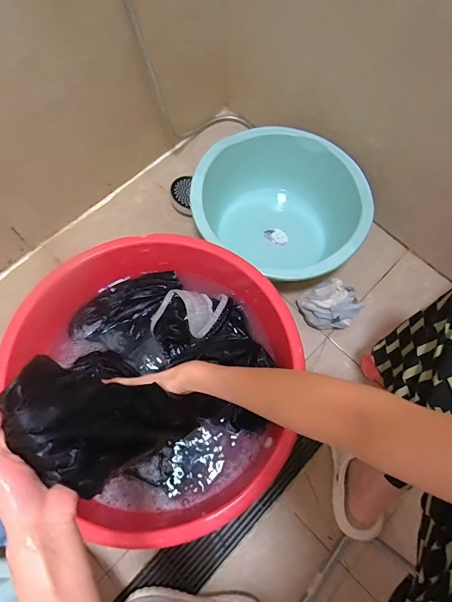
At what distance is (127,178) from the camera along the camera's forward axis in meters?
0.964

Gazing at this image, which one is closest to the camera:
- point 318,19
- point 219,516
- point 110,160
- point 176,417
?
point 176,417

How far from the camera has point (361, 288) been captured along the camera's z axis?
0.949 metres

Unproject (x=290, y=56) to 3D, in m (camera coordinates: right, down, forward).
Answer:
(0.128, -0.486, 0.734)

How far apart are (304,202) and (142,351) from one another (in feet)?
1.674

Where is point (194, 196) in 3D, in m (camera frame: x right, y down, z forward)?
(-0.065, -0.218, 0.770)

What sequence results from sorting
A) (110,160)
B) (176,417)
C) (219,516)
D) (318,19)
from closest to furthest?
(176,417)
(219,516)
(318,19)
(110,160)

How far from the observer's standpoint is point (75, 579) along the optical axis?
0.298m

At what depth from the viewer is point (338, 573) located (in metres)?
0.680

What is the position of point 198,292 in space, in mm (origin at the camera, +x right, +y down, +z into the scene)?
(-57, -17, 767)

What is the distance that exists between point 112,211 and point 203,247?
0.381 metres

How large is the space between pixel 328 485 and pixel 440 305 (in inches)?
17.18

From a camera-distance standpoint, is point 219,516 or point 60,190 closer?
point 219,516

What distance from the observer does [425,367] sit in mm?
495

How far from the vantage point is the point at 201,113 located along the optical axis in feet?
3.379

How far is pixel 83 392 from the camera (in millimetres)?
365

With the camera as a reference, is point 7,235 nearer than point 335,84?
No

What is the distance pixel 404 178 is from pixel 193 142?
0.550 metres

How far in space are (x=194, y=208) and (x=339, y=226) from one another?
34.2 centimetres

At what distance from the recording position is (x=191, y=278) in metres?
0.757

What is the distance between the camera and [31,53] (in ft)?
1.891

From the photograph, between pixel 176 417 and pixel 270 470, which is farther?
pixel 270 470

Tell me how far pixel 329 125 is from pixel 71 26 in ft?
1.775
